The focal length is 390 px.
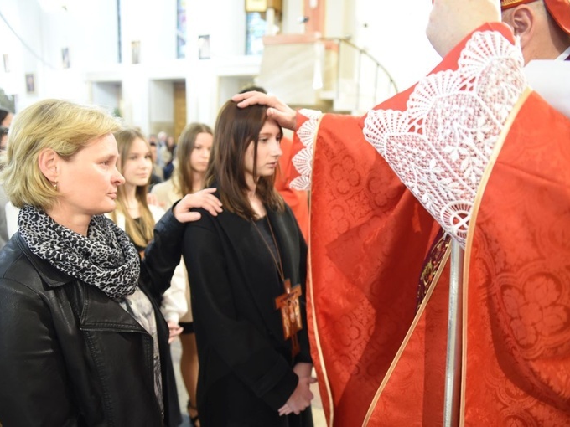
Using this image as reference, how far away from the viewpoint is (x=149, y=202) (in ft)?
8.71

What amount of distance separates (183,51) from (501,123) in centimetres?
1024

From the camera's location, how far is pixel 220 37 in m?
9.45

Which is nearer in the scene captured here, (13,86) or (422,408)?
(422,408)

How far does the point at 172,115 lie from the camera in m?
11.6

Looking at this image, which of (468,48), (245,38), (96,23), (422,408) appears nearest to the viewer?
(468,48)

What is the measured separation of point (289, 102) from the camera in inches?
310

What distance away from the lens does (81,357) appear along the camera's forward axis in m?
1.01

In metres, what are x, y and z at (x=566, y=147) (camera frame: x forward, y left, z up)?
(0.65, -0.46, 0.11)

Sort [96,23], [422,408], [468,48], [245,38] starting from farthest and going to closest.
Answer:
[245,38] > [96,23] > [422,408] > [468,48]

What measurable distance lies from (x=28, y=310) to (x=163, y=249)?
1.80ft

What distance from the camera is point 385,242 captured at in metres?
1.11

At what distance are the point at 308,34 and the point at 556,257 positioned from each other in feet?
25.8

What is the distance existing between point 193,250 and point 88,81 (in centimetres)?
479

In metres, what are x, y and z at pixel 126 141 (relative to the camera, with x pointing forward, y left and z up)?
(2.28, 0.93, 0.43)

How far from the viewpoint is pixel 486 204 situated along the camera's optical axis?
2.14 feet

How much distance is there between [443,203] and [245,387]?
3.66 feet

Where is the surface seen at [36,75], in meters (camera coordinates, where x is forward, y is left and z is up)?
(3.58, 2.30, 1.28)

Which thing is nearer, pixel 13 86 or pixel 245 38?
pixel 13 86

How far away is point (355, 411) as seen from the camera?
44.1 inches

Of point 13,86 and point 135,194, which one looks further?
point 13,86

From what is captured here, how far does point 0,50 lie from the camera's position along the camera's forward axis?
2.92 metres

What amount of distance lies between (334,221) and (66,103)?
844 mm
